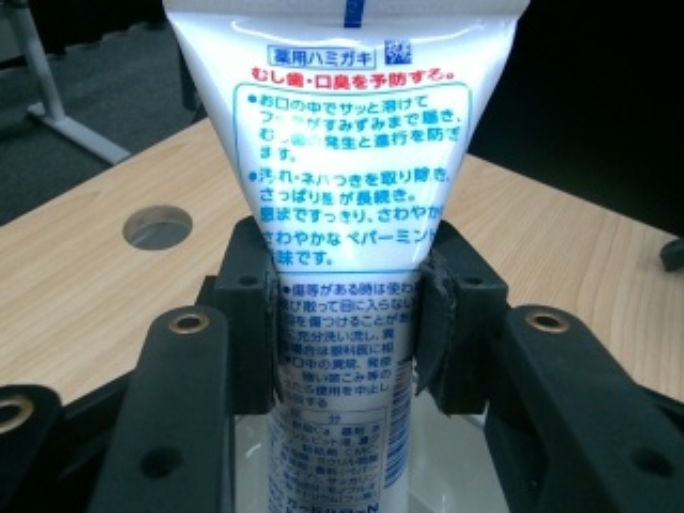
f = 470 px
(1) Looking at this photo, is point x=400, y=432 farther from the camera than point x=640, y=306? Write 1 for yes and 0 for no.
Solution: 0
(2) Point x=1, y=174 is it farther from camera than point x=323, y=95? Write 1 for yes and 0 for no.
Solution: 1
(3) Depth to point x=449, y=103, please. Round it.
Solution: 9 cm
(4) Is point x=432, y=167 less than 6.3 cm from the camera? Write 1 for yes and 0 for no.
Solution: 0
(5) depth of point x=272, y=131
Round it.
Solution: 8 cm
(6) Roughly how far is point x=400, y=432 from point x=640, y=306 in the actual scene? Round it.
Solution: 30 cm
